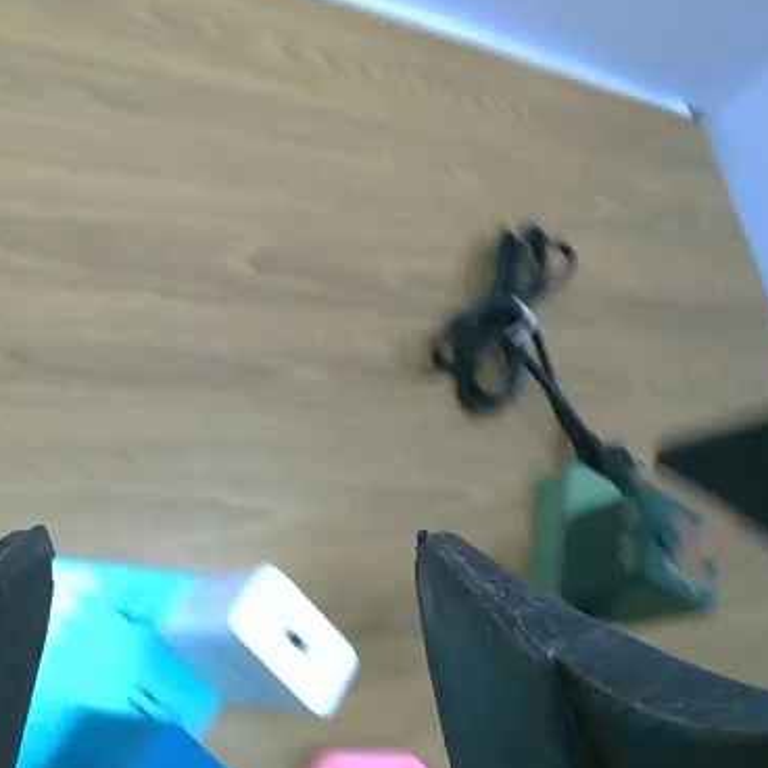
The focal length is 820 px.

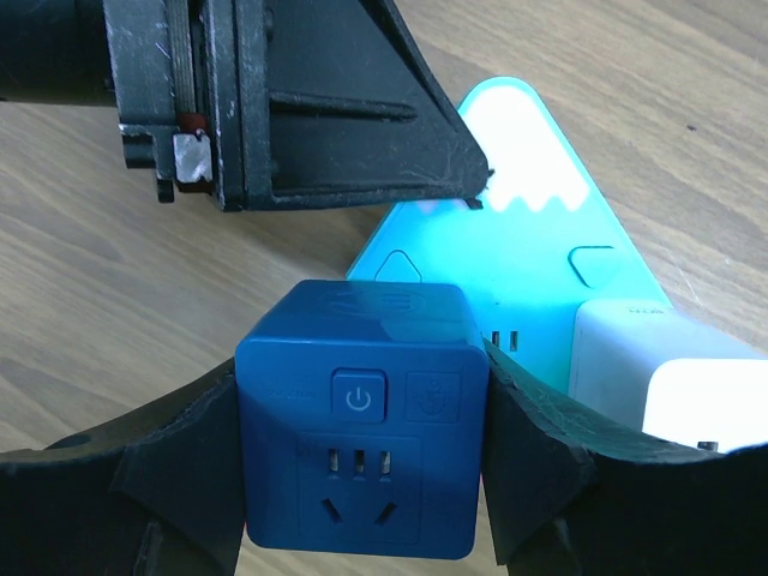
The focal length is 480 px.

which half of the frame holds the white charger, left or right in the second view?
right
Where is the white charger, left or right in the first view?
left
